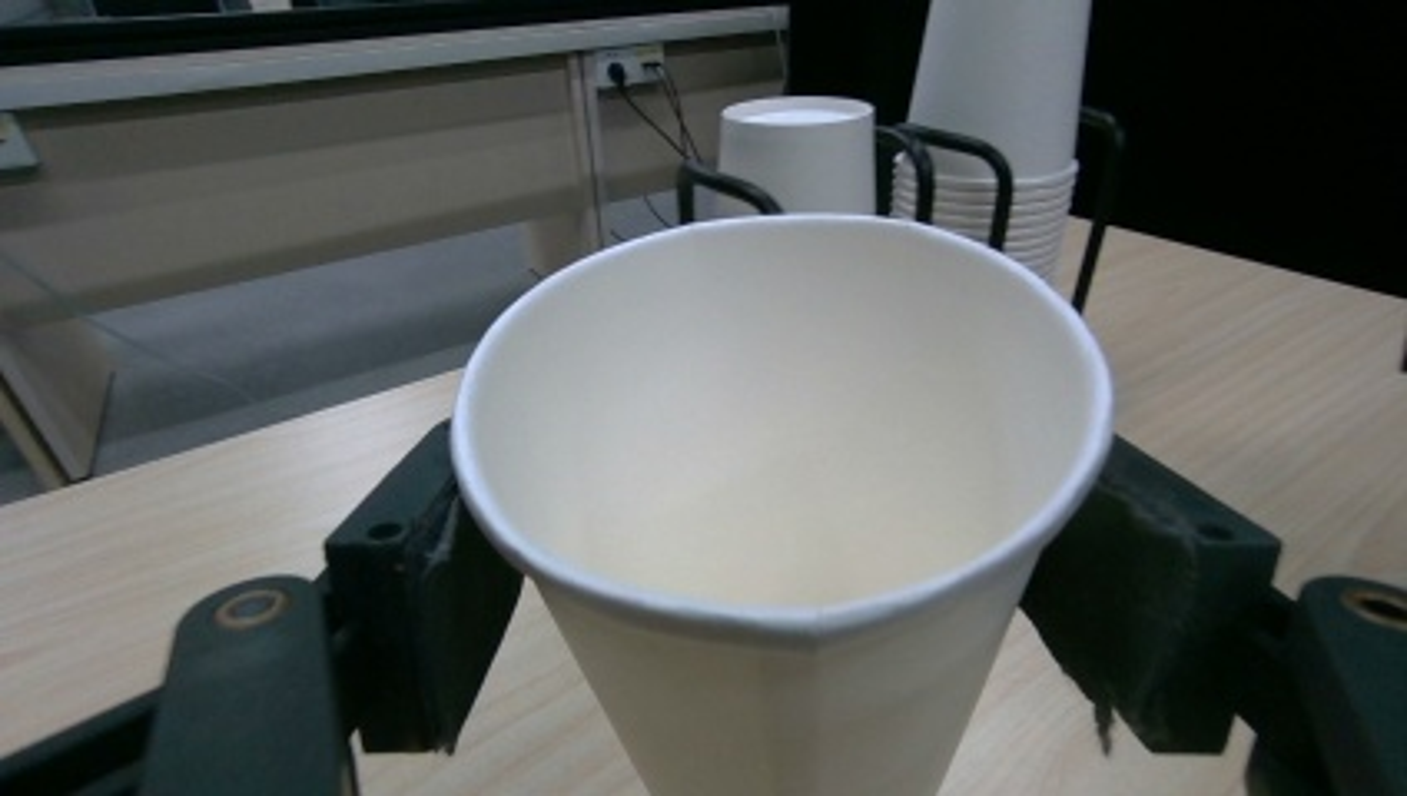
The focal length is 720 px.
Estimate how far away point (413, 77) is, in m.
1.449
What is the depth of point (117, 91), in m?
1.209
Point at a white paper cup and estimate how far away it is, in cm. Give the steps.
Position in the image: (794, 140)
Edges: (721, 155), (871, 155)
Size in the image = 871 - 721 = 150 px
Real size: about 5.2 cm
Distance = focal length * real size / size in the image = 720 * 5.2 / 150 = 25.0 cm
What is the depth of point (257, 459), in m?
0.338
